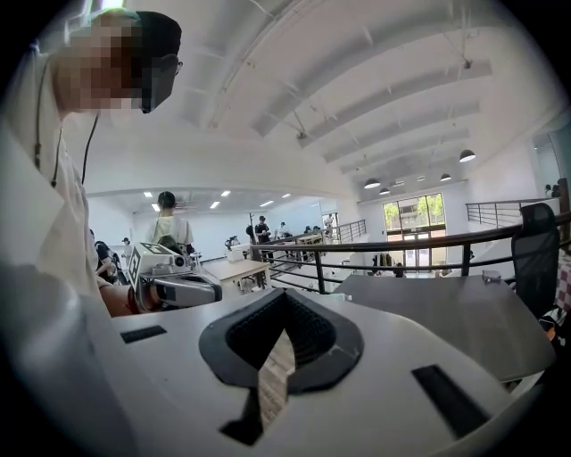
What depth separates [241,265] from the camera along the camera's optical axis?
2.155 meters

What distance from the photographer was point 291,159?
3.116m

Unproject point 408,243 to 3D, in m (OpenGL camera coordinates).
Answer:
(0.811, -0.124, -0.708)

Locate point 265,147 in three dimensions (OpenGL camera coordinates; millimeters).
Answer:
(-463, 1731, -2771)

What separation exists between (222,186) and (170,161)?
3.486ft

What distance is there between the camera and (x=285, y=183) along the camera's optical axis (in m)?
2.983

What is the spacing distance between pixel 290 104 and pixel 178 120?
199.2 cm

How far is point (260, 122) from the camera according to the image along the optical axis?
220.1 centimetres

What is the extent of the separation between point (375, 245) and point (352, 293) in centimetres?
38.6

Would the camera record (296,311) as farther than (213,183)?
No

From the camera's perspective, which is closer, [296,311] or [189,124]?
[296,311]

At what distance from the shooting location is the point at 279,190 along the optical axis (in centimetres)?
290.2

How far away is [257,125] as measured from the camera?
7.372 ft

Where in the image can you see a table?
(446, 308)

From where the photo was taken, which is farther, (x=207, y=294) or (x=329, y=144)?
(x=329, y=144)

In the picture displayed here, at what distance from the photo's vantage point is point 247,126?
2224mm

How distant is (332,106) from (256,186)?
6.945ft

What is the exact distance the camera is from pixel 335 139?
2.849 m
